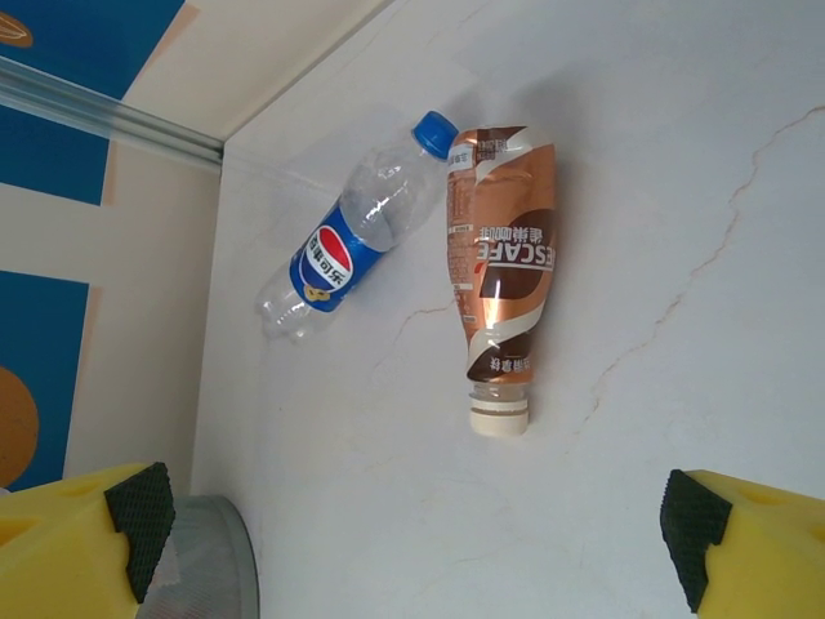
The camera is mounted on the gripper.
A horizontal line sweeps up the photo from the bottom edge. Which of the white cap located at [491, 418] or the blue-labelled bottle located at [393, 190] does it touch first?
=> The white cap
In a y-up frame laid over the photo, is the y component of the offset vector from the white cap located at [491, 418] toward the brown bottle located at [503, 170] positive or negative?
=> Positive
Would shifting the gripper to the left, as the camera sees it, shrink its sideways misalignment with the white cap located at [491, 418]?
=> No
